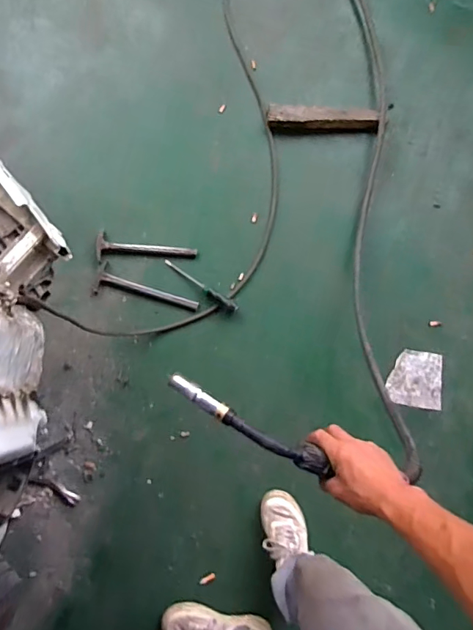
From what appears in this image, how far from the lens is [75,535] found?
125.4 cm

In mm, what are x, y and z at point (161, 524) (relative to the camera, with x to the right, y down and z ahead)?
(-208, 571, 1258)

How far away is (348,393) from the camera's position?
4.229 ft

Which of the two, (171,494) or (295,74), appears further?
(295,74)

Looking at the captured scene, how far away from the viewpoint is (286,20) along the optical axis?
1560 millimetres

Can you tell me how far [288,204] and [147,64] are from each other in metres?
0.727

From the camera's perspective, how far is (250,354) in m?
1.330

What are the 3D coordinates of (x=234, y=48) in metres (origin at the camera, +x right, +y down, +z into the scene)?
(-0.008, -0.927, 1.509)

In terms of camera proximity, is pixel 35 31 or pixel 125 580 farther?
pixel 35 31

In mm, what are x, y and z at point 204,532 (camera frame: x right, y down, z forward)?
(-92, 589, 1262)

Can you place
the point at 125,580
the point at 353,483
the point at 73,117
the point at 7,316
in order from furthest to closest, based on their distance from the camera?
the point at 73,117
the point at 125,580
the point at 7,316
the point at 353,483

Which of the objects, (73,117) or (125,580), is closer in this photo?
(125,580)

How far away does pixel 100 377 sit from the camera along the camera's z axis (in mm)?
1315

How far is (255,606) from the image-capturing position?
1.218 m

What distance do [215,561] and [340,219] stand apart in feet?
3.399

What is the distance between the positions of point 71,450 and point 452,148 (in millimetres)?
1539

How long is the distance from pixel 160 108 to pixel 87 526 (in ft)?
4.311

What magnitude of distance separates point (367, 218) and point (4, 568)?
4.331 feet

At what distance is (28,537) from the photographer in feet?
4.068

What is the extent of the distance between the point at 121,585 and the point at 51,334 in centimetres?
71.8

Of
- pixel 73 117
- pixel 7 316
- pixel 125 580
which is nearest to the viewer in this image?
pixel 7 316

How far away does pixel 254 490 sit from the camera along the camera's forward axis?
49.99 inches

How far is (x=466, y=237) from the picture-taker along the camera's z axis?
144.7 cm
